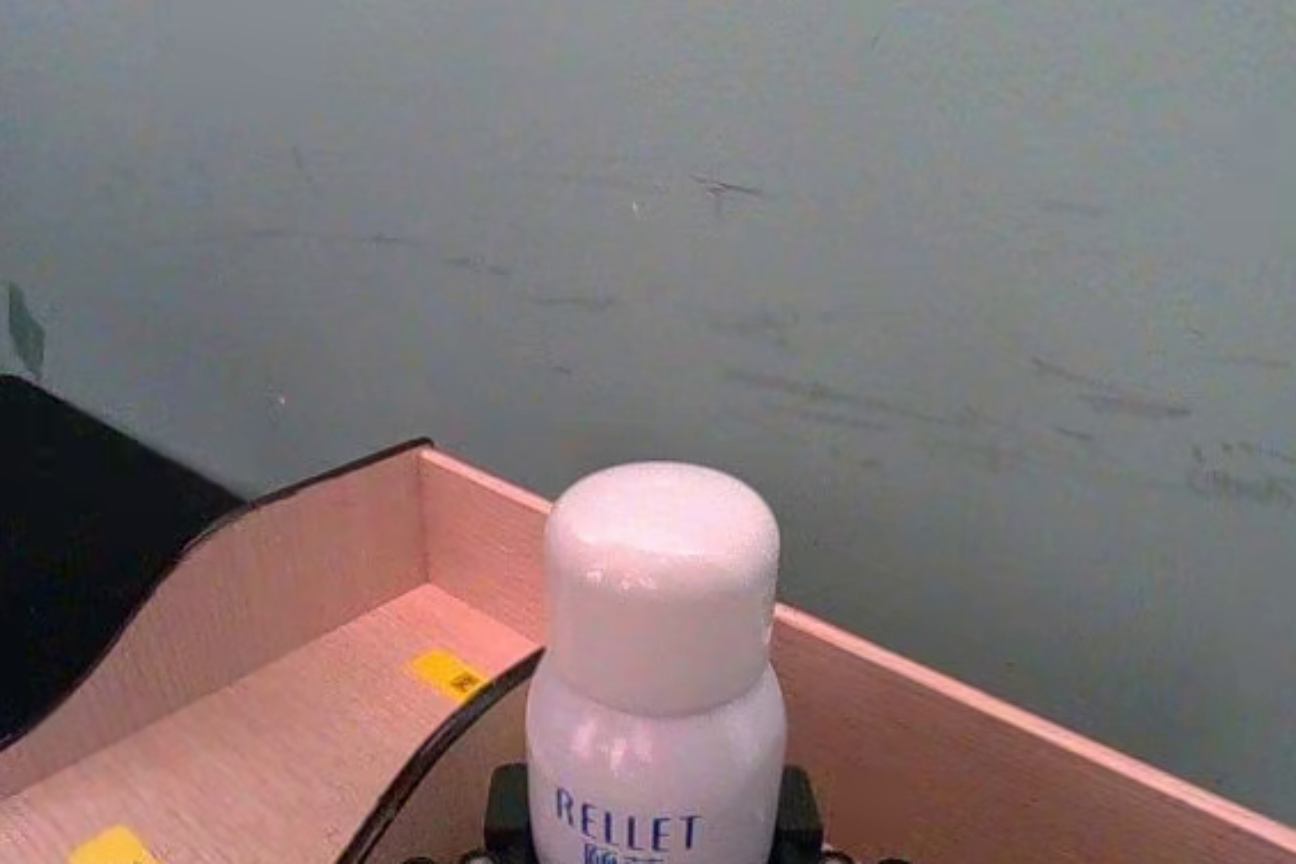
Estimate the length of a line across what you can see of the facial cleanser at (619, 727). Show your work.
True size ≈ 3.8 cm
Opposite edges: (526, 727), (785, 727)
Size in pixels = 785 − 526 = 259 px
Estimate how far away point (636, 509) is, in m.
0.117
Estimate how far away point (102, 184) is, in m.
0.533
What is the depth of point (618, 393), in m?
0.349
